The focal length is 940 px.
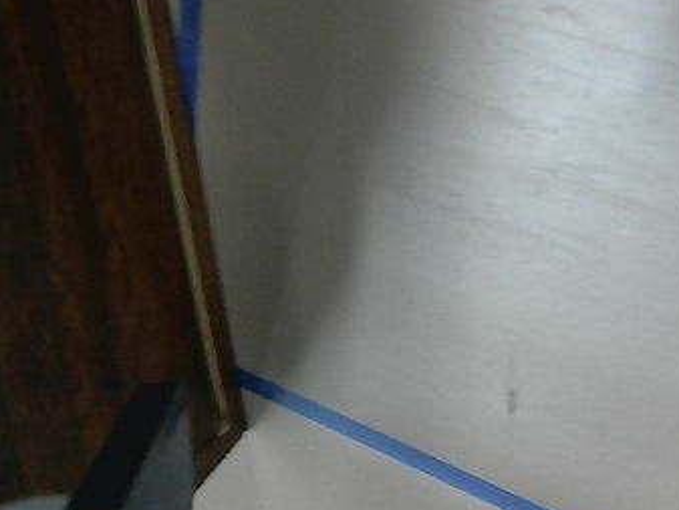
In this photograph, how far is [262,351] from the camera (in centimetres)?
37.5

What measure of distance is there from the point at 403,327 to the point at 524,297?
5.0cm

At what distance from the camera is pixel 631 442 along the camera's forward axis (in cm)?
31.5

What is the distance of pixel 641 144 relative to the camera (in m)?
0.26

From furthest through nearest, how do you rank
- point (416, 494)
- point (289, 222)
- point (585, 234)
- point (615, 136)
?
point (416, 494) > point (289, 222) > point (585, 234) > point (615, 136)

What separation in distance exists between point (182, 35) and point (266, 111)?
0.125 feet

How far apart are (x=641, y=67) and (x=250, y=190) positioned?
147 millimetres

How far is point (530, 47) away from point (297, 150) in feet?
0.30

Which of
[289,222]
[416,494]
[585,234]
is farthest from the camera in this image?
[416,494]

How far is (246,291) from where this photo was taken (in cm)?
36.3

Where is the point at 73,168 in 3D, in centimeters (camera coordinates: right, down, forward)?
(-7.9, -2.6, 28.6)

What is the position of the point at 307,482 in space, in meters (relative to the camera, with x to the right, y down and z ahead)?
(-0.013, 0.094, 0.403)

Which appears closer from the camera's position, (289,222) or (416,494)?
(289,222)

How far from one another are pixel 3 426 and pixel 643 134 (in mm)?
199

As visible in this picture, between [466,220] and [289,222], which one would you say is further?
[289,222]

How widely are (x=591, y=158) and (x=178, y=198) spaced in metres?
0.14

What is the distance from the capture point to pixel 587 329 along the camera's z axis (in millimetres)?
302

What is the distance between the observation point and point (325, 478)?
15.61 inches

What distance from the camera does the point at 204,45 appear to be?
315mm

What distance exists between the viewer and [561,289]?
0.30 meters

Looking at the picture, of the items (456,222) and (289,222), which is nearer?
(456,222)

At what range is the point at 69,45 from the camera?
0.28 metres

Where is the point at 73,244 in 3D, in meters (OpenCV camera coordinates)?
(-0.080, -0.003, 0.291)
